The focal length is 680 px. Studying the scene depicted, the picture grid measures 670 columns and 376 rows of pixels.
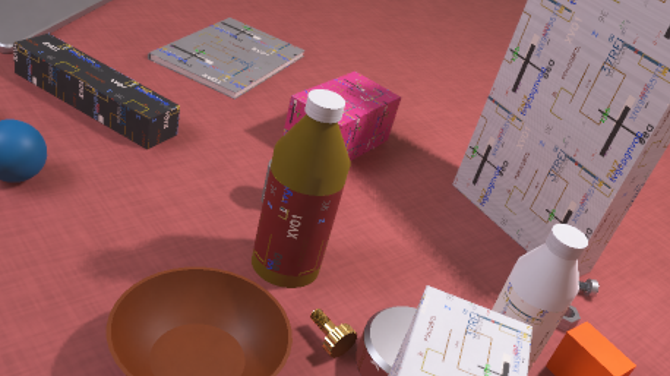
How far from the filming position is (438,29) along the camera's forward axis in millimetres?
1249

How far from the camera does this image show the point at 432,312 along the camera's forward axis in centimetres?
34.8

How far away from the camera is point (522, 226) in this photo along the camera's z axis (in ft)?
2.437

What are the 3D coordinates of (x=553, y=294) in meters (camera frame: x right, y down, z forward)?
(0.175, 0.085, 0.525)

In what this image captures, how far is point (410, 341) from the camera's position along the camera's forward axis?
1.075ft

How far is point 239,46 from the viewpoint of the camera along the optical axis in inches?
38.25

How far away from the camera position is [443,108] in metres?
0.989

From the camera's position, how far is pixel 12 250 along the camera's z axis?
577mm

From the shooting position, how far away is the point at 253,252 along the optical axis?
622 millimetres

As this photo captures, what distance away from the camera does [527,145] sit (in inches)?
28.36
